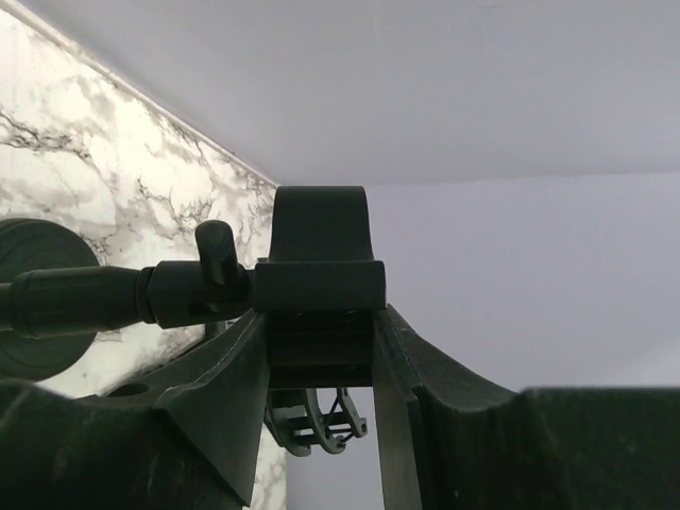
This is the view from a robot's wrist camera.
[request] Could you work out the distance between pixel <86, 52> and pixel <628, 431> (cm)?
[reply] 42.0 centimetres.
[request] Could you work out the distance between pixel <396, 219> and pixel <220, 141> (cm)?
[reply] 40.4 centimetres.
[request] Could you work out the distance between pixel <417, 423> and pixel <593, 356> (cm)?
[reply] 86.9 centimetres.
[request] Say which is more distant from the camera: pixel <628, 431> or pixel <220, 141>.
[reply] Pixel <220, 141>.
